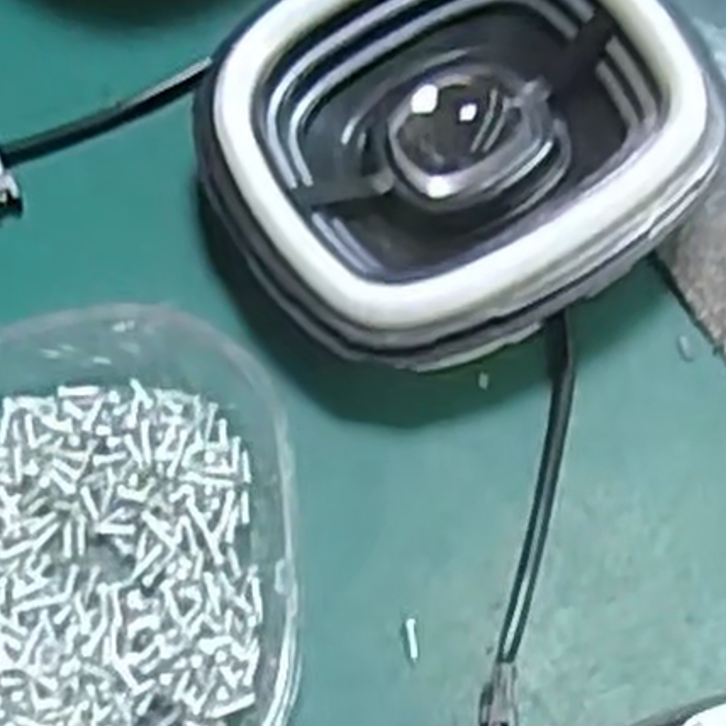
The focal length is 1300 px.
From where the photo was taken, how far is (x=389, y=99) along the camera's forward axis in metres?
0.393

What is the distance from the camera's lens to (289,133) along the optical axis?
1.263ft

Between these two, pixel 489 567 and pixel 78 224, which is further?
pixel 78 224

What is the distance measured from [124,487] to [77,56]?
0.154 metres

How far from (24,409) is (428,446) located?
11.0 centimetres

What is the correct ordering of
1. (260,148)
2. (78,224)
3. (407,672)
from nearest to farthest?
(407,672) < (260,148) < (78,224)

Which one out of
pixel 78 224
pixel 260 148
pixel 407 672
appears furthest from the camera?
pixel 78 224

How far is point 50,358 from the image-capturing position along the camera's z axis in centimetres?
37.6

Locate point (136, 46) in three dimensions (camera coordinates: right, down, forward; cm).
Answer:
(-7.2, -10.2, 44.6)

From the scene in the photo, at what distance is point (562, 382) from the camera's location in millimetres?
379

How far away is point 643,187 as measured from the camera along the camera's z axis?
358mm

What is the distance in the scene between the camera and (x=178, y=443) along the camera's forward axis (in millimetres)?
362

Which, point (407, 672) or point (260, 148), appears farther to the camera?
point (260, 148)

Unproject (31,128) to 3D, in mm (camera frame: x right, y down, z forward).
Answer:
(-99, -70, 416)

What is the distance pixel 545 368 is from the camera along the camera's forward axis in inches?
15.03

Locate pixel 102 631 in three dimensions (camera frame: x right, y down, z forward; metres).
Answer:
(-0.067, 0.070, 0.341)

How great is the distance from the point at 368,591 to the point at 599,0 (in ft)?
0.601

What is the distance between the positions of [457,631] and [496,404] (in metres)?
0.069

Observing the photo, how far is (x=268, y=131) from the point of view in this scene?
38.1 centimetres

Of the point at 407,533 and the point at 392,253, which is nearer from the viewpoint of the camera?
the point at 407,533

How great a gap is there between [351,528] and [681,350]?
11.3 cm

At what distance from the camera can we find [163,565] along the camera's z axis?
1.144 ft

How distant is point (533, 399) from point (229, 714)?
125mm
